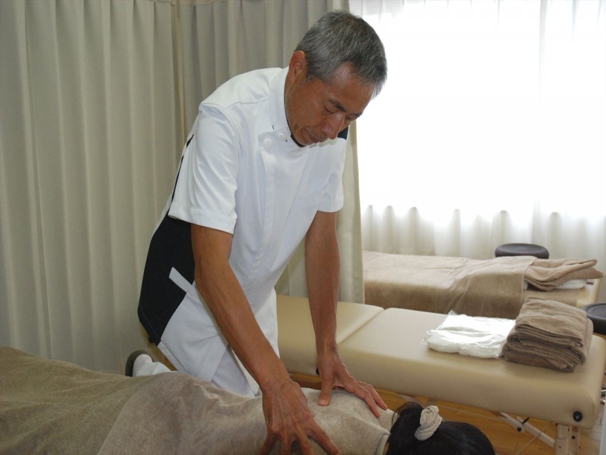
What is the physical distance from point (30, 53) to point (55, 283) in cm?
103

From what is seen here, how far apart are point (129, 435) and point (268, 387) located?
14.9 inches

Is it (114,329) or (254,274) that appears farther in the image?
(114,329)

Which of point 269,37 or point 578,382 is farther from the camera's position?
point 269,37

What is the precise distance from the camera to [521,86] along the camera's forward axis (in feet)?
13.6

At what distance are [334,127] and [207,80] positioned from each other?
2231 millimetres

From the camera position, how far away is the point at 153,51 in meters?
2.99

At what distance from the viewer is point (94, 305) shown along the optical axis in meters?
2.68

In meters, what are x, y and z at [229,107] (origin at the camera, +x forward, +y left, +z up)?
(1.22, 0.16, 0.27)

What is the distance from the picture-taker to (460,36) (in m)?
4.31

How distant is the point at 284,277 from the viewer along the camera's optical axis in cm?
308

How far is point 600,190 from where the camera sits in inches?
157

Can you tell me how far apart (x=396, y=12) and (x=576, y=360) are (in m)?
3.44

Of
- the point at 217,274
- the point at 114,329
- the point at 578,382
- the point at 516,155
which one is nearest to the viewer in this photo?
the point at 217,274

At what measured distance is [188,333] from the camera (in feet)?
4.89

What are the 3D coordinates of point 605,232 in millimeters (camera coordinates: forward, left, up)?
(3988, -2209, -38)

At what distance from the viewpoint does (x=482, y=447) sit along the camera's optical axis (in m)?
1.01

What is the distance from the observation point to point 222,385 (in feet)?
5.18

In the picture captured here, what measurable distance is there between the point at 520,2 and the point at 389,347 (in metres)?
3.19

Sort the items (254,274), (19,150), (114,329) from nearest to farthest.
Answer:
(254,274) < (19,150) < (114,329)

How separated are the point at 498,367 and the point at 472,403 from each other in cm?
16

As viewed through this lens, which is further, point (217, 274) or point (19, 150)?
point (19, 150)

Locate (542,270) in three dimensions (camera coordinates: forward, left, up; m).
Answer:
(3.06, -1.34, -0.24)
